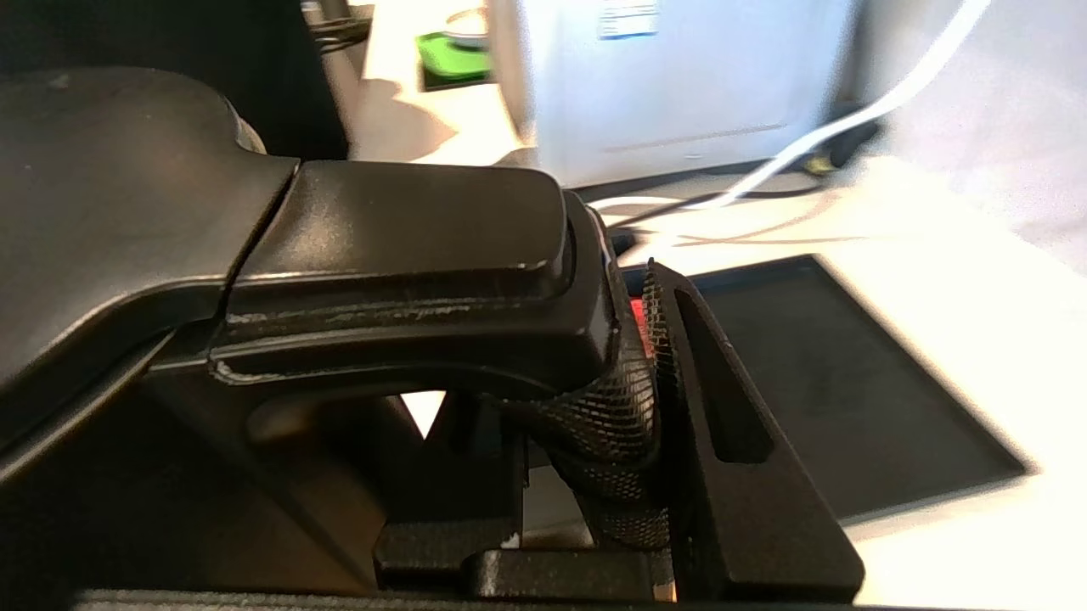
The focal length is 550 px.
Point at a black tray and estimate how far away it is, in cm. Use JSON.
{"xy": [896, 451], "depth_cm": 38.2}
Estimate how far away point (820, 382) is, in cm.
43.0
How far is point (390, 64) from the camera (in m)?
1.10
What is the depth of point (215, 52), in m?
0.66
